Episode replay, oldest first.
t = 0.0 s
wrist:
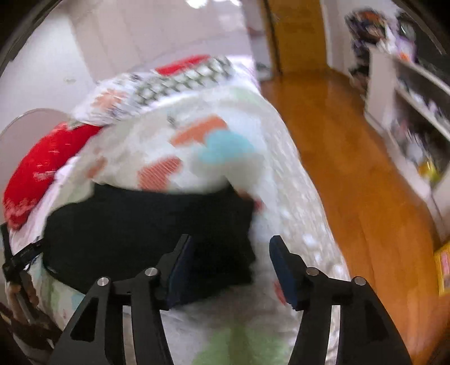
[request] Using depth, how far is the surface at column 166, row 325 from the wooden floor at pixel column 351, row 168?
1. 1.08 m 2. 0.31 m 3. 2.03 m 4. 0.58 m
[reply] 1
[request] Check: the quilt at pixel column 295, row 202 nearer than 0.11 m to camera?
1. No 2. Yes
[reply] 1
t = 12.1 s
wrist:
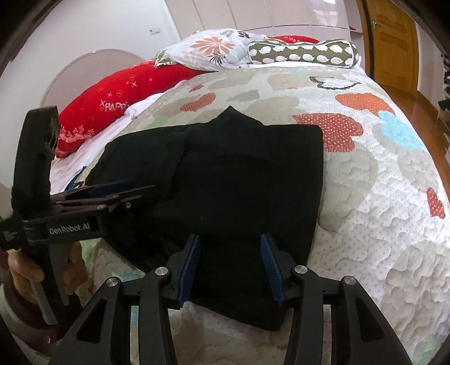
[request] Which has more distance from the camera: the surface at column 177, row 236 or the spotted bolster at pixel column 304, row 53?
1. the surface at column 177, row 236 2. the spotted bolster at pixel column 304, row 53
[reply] 2
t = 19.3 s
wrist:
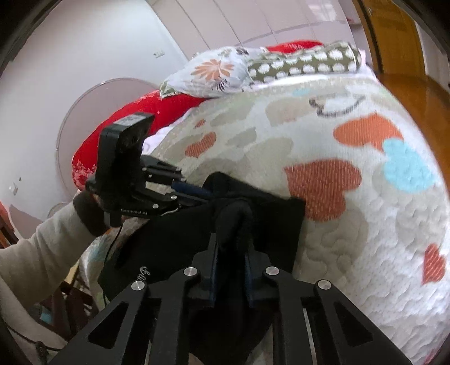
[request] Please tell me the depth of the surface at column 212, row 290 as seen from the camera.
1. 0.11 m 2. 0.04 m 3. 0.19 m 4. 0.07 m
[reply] 4
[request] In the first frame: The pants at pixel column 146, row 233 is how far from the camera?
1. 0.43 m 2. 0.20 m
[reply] 2
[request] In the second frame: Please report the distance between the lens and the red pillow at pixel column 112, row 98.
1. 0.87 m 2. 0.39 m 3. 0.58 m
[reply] 3
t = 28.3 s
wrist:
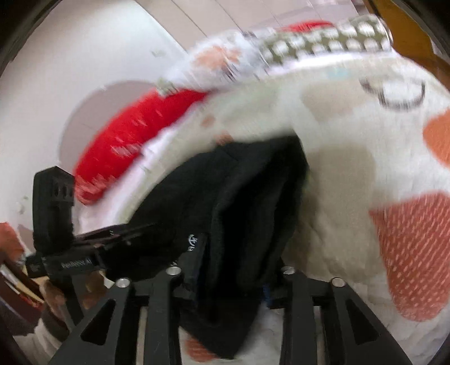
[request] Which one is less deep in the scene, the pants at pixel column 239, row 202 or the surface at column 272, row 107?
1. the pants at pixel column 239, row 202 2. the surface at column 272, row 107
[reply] 1
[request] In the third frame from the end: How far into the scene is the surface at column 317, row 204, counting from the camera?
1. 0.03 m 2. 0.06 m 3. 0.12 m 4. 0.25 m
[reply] 3
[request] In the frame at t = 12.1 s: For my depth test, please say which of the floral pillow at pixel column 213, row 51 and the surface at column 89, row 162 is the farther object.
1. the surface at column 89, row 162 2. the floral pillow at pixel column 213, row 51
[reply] 2
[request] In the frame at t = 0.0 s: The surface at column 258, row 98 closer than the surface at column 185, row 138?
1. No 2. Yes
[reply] 1
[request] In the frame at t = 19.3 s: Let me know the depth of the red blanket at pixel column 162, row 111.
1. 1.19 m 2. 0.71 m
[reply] 2
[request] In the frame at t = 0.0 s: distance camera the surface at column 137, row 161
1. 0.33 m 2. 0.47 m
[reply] 1
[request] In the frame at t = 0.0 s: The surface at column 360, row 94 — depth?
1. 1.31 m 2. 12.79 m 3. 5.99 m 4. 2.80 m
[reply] 1
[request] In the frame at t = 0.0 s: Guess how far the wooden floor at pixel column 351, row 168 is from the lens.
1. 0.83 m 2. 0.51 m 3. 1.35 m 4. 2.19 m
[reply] 1
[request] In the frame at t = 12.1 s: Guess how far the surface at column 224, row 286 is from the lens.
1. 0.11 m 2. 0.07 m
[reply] 1
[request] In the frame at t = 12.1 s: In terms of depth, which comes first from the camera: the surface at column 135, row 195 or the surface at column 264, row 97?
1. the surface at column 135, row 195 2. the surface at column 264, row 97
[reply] 1
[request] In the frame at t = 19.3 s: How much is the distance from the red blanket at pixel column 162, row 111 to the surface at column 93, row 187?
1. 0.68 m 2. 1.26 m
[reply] 1
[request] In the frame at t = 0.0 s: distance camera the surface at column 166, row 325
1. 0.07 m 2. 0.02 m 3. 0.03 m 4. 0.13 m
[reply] 4
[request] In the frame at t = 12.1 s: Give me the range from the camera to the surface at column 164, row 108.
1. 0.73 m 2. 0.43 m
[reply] 2
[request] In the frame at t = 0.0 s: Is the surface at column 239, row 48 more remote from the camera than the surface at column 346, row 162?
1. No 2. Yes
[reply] 2
